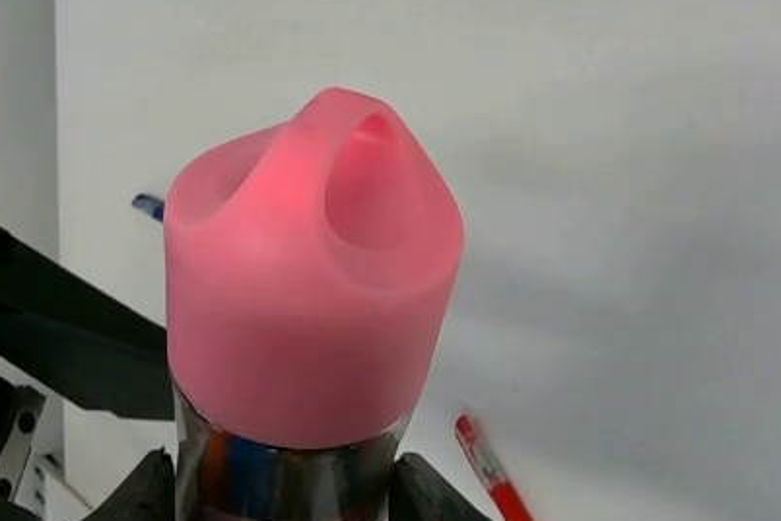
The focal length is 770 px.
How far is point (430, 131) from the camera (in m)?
0.366
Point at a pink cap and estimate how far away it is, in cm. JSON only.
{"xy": [315, 234], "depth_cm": 9.5}
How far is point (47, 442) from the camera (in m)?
0.868
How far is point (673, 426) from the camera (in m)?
0.293
